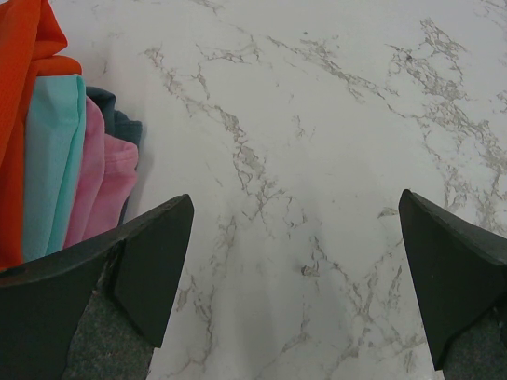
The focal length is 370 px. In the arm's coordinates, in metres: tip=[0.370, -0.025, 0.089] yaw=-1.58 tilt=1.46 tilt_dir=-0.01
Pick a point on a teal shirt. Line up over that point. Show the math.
Teal shirt: pixel (124, 127)
Going straight down, the gripper lands at: (295, 261)
Error right in the picture ≈ -0.113 m
Error up in the picture ≈ 0.081 m
Picture right, in the arm's axes = (cos(yaw), sin(yaw)) = (cos(-1.58), sin(-1.58)) = (-0.009, -1.000)
Picture up, in the arm's axes = (-sin(yaw), cos(yaw)) = (1.000, -0.009)
Move = error right × picture right + error up × picture up = -0.113 × (-0.009, -1.000) + 0.081 × (1.000, -0.009) = (0.082, 0.112) m
Target = tip + move = (0.370, -0.025) + (0.082, 0.112) = (0.452, 0.087) m
Length of the move = √(0.082² + 0.112²) = 0.139 m
Lined up before moving (within 0.02 m)? 0.139 ≥ 0.02, so no
